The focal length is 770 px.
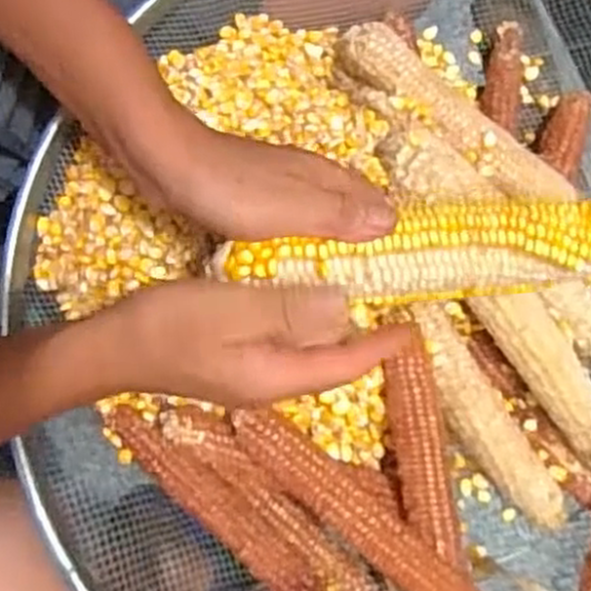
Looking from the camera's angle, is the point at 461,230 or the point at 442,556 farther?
the point at 442,556

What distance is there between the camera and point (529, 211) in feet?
1.341

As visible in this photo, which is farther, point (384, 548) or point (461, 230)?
point (384, 548)

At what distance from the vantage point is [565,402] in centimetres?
52.2

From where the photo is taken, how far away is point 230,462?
0.495 metres

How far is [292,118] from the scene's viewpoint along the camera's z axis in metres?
0.483

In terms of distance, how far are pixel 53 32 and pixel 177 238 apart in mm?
161

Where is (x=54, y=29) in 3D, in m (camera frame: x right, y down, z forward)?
(-0.121, -0.133, 0.359)

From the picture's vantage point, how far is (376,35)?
0.502 m

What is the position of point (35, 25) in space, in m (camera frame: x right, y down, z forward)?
(-0.132, -0.135, 0.360)

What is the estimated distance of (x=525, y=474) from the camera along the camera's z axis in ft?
1.748

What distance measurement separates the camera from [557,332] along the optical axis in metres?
0.518

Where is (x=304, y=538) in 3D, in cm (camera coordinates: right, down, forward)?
(0.3, 14.4, 52.1)

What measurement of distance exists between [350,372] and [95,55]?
20.3 cm

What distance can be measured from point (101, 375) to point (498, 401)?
0.902ft

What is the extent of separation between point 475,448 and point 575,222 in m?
0.179

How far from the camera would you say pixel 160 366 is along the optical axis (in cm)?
36.8

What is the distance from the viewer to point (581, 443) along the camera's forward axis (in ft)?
1.744

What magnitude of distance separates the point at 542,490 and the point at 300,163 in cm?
27.7

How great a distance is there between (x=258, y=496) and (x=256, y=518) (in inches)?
0.48
